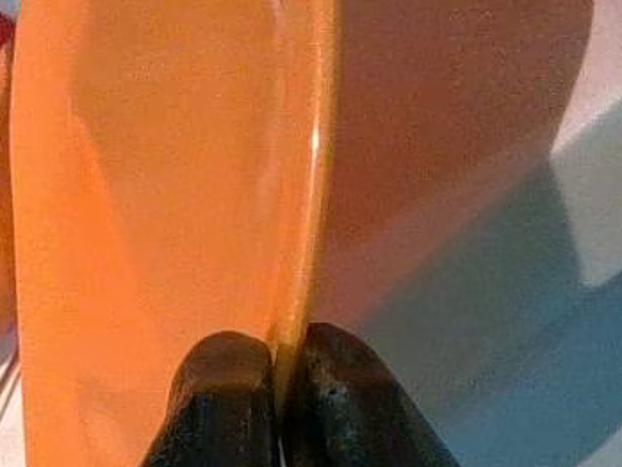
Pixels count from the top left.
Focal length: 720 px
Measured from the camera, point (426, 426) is 7.3 centimetres away.
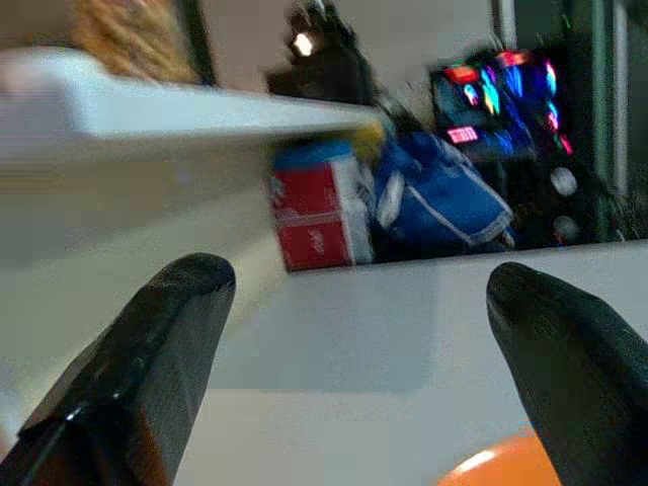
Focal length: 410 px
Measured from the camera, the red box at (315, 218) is 85.6 centimetres away.
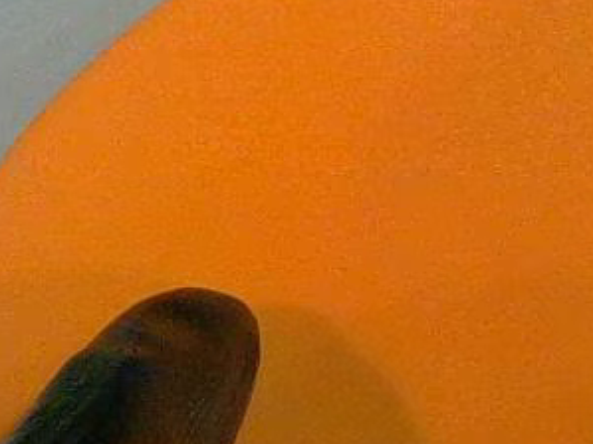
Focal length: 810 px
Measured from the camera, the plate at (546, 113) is 11.5 centimetres away.
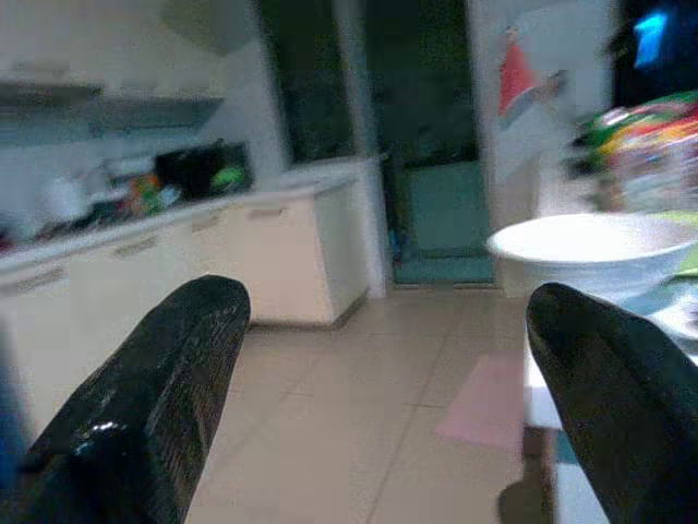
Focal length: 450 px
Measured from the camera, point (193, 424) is 7.1 centimetres away.
